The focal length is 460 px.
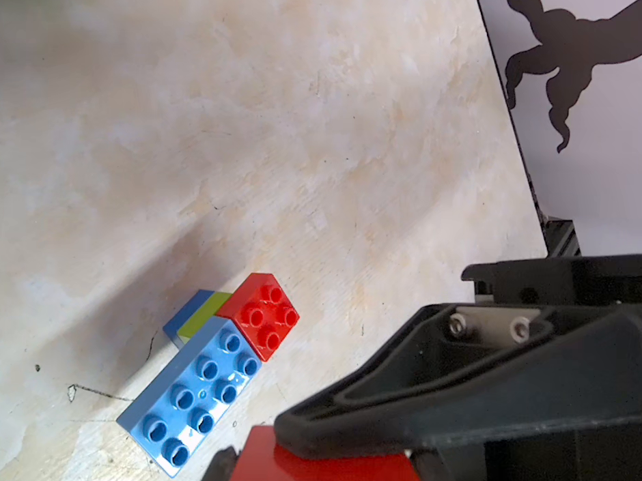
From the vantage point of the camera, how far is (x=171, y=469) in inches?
8.36

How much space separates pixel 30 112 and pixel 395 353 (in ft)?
0.69

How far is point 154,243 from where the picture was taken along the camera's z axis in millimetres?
266

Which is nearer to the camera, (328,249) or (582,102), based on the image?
(328,249)

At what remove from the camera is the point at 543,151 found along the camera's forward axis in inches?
25.17

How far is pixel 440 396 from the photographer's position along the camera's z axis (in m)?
0.10

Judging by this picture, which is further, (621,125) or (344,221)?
(621,125)

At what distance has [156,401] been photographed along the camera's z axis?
0.686 feet

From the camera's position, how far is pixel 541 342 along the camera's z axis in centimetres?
10.9

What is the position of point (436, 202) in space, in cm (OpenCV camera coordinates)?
(11.3, -3.6, 45.2)

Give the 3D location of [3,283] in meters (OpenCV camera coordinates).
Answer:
(-0.151, 0.019, 0.216)

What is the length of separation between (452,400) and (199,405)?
0.16 m

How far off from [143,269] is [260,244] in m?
0.08

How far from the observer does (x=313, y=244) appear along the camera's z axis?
34.7cm

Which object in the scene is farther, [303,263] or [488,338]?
[303,263]

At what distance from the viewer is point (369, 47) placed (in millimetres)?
395

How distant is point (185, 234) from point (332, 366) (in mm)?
152

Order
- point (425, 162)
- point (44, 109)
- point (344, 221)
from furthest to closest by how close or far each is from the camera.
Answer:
1. point (425, 162)
2. point (344, 221)
3. point (44, 109)

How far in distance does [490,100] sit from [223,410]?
1.485 ft

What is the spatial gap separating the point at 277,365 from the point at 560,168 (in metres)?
0.51

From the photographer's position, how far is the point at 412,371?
128 millimetres

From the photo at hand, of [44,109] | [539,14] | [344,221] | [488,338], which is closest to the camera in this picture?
[488,338]

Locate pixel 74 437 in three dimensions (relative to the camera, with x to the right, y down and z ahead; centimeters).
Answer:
(-12.6, 9.3, 23.6)
